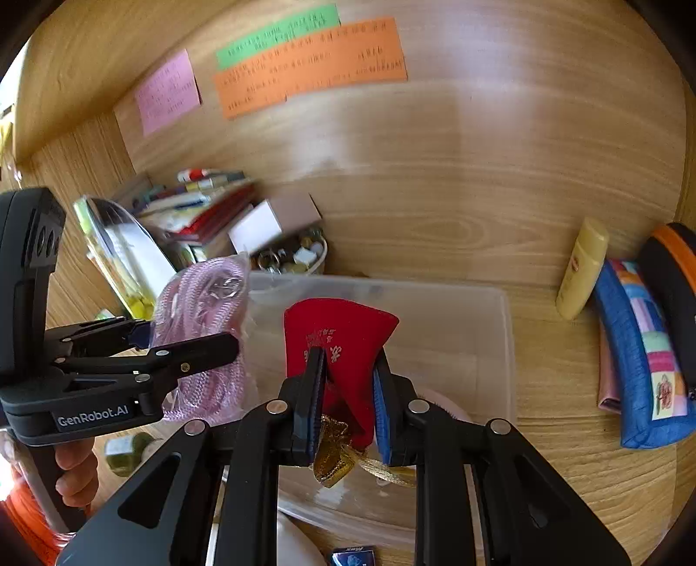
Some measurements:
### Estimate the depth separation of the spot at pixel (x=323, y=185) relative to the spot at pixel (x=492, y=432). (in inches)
8.2 in

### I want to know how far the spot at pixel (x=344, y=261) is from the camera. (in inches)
12.8 in

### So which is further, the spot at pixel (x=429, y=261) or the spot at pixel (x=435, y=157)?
the spot at pixel (x=429, y=261)

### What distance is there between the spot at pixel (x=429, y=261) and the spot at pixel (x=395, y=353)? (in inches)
4.5 in

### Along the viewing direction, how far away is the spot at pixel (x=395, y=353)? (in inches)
9.1 in

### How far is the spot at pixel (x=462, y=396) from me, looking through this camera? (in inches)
7.3 in

